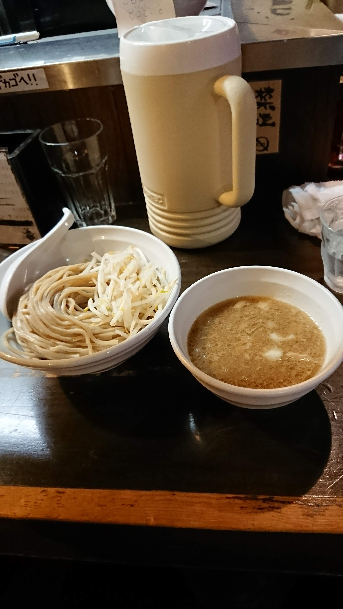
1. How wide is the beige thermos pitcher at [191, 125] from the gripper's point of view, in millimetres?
About 144 mm.
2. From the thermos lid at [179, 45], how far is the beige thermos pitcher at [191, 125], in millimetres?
85 mm or so.
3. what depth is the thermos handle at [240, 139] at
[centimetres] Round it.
Roughly 57 cm from the viewpoint.
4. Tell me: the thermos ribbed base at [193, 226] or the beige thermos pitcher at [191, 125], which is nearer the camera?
Closer: the beige thermos pitcher
